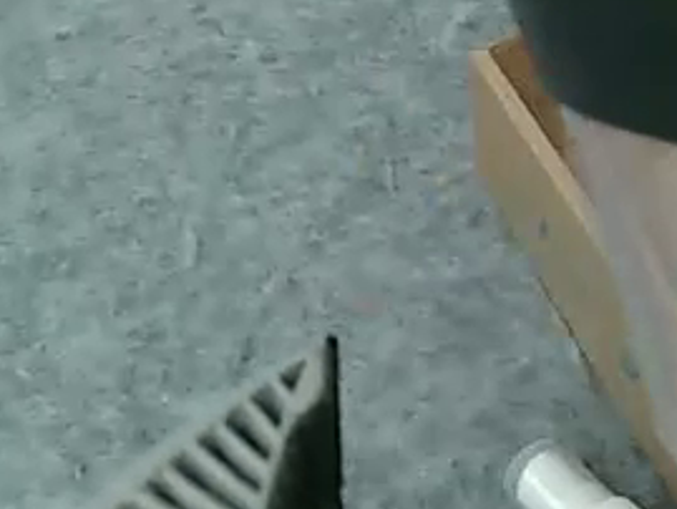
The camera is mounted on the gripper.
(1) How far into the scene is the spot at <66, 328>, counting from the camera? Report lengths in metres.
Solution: Looks like 0.293 m.
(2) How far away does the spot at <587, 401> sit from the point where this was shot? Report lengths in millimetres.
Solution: Roughly 259 mm.
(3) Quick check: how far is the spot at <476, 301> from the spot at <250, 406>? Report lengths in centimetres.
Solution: It's about 17.0 cm.
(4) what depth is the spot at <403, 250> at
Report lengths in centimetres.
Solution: Depth: 29.1 cm.
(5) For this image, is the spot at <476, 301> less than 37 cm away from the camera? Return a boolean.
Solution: True
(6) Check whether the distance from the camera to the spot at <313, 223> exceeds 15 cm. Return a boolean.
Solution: True
